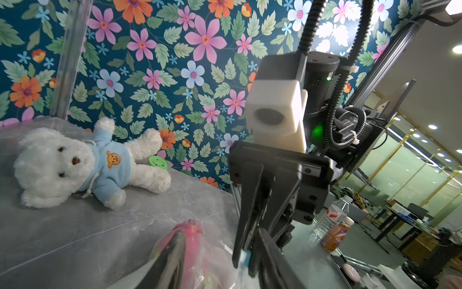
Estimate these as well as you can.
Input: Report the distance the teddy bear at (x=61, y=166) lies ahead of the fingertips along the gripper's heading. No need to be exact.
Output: Estimated 8 inches.
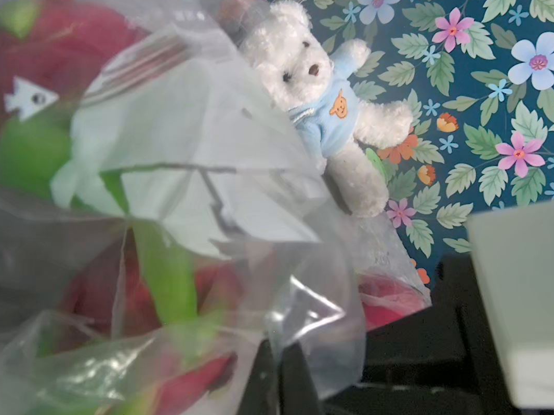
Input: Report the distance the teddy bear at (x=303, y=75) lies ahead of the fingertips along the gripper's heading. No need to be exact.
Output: Estimated 14 inches.
